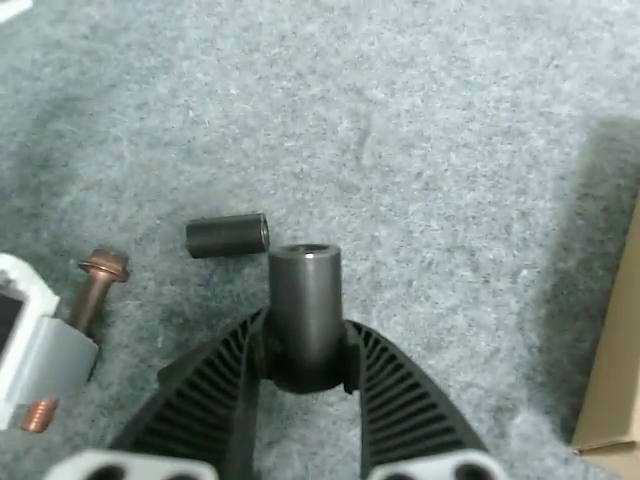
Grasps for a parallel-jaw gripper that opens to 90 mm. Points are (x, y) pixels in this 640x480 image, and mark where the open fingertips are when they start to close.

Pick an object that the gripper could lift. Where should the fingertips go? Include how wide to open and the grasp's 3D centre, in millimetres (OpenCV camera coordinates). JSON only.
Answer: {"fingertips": [[227, 280], [232, 206]], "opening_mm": 38, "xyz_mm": [-46, 1, 202]}

